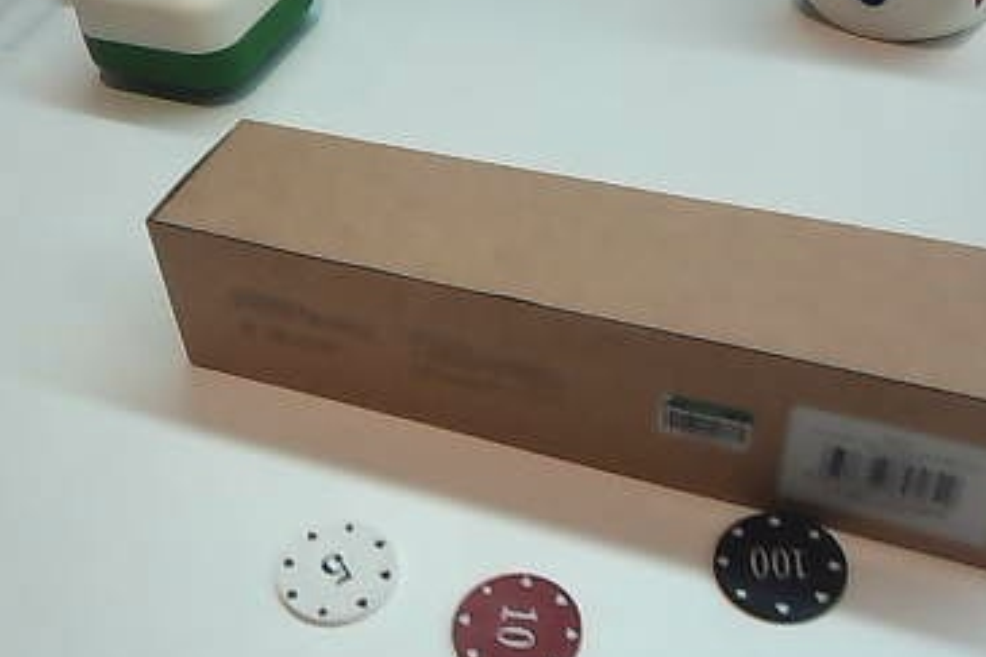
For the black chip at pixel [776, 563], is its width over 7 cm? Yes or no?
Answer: no
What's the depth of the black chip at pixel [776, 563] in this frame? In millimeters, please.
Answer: Approximately 370 mm.
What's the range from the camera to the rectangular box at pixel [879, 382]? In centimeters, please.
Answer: I'd estimate 33 cm.
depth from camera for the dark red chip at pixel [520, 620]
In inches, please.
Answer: Estimated at 14 in.
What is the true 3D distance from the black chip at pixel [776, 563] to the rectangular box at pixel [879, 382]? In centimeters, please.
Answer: approx 7 cm
